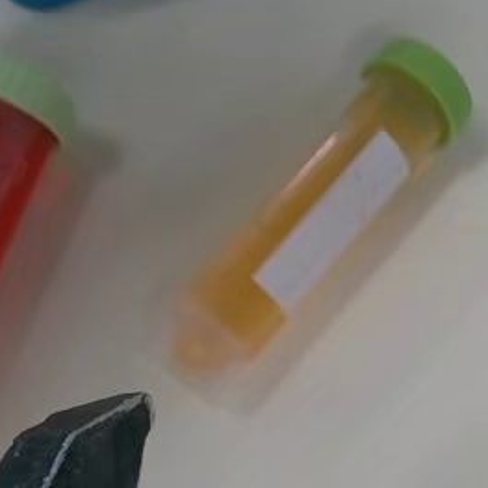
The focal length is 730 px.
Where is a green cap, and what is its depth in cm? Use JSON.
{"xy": [416, 60], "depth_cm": 20.3}
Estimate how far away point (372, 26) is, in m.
0.242
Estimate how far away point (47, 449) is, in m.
0.072
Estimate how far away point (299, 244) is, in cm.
19.2
